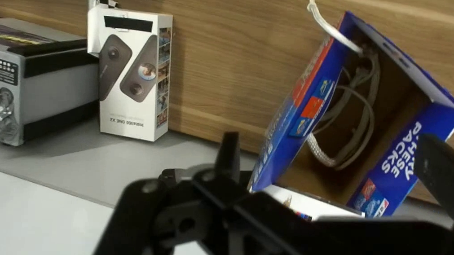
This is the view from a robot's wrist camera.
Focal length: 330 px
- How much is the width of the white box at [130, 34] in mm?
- 126 mm.
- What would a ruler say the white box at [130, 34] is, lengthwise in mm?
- 236 mm.
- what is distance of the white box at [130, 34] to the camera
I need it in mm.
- 580 mm.
